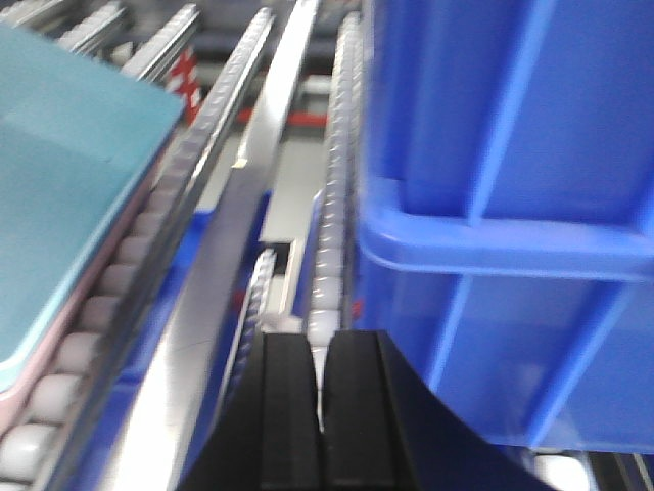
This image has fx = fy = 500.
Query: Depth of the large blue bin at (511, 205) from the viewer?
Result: 20.2 centimetres.
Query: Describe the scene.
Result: A large blue plastic bin stands on the right, beside metal rails fitted with rows of small rollers. A light blue, flat-topped object rests on rollers at the left. Black gripper fingers reach in from the bottom of the view.
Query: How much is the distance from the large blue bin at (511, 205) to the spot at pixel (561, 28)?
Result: 6.7 centimetres.
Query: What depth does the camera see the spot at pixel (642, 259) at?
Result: 19.4 centimetres.
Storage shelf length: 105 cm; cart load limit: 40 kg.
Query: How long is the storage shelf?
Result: 105 cm
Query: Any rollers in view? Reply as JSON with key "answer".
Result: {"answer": "yes"}
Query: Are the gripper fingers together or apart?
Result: Together
